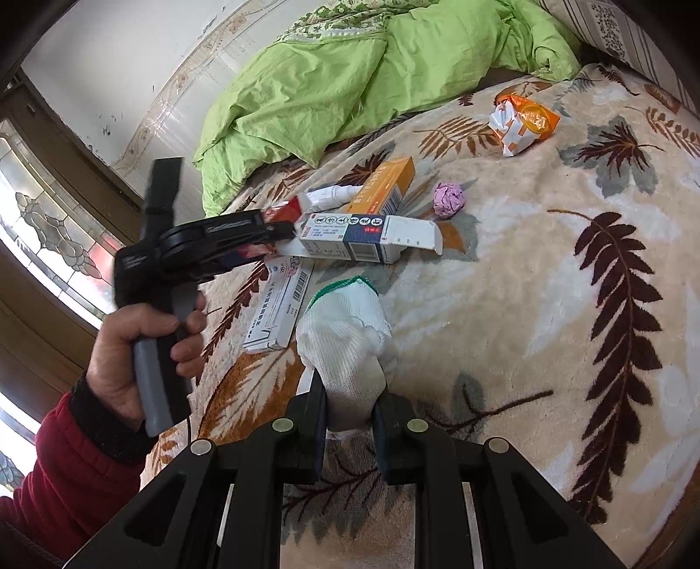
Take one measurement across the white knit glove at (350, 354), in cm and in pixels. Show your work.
Physical size ≈ 3.4 cm
Opposite edges: (315, 369), (389, 339)
Size in pixels = √((389 - 315)² + (369 - 339)²) = 80 px
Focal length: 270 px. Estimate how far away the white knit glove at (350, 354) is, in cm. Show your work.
Distance = focal length × physical size / size in pixels = 270 × 3.4 / 80 = 11.5 cm
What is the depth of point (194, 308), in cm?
19.0
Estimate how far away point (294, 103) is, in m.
0.421
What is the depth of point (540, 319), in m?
0.121
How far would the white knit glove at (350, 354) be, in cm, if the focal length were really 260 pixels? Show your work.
Distance = focal length × physical size / size in pixels = 260 × 3.4 / 80 = 11.1 cm
